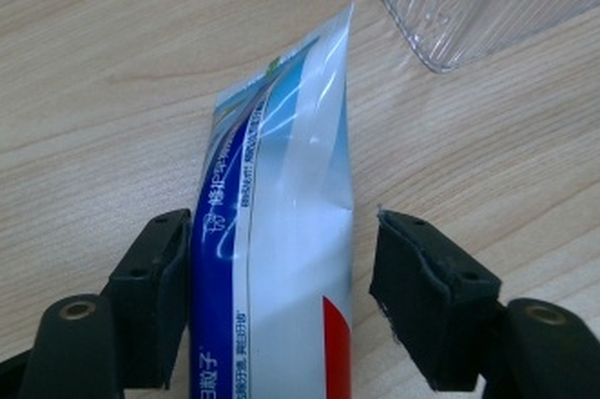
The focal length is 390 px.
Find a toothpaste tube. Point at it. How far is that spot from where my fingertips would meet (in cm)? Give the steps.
Where the fingertips would meet: pixel (280, 244), depth ~ 11.4 cm
Toothpaste tube: pixel (274, 213), depth ~ 9.3 cm
Ahead = object depth - fingertip depth = 9.3 - 11.4 = -2.1 cm
Right of the fingertips ~ -0.3 cm
Down from the fingertips ~ -0.9 cm
Distance = sqrt(ahead**2 + right**2 + down**2) = sqrt((-2.1)**2 + (-0.3)**2 + (-0.9)**2) = 2.3 cm
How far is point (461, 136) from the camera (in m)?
0.131
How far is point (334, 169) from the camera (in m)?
0.099
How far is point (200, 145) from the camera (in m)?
0.137
